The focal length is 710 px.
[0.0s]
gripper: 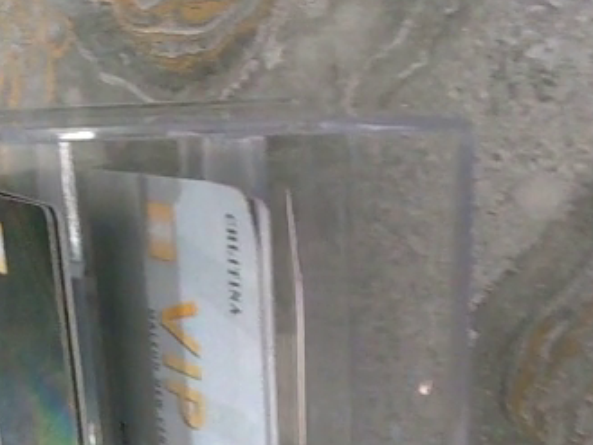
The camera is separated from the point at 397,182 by 6.9 in.
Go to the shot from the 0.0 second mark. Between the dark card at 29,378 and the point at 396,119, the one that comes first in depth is the dark card at 29,378.
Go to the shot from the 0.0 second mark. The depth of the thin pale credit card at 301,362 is 7.0 in.
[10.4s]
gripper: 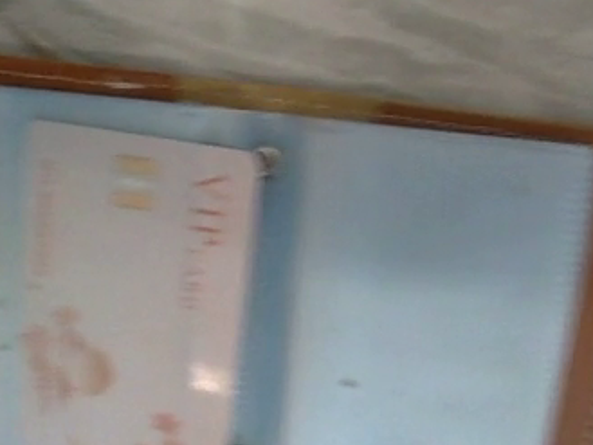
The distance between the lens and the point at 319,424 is 5.9 in.
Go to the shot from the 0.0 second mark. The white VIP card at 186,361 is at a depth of 5.3 in.
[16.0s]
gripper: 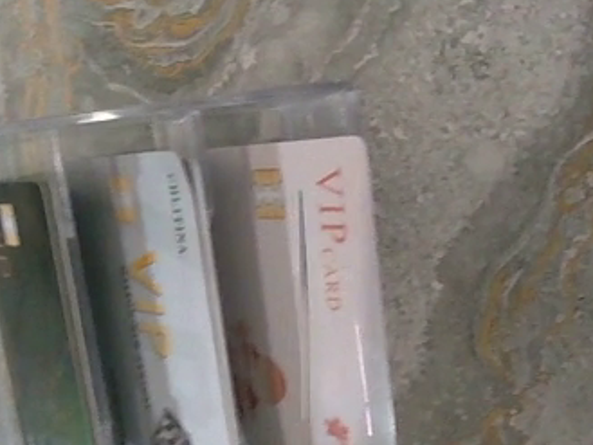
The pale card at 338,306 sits 6.0 in from the camera.
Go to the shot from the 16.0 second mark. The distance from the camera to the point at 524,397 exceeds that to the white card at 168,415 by 1.8 in.
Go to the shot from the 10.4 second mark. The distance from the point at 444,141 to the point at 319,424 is 2.6 in.
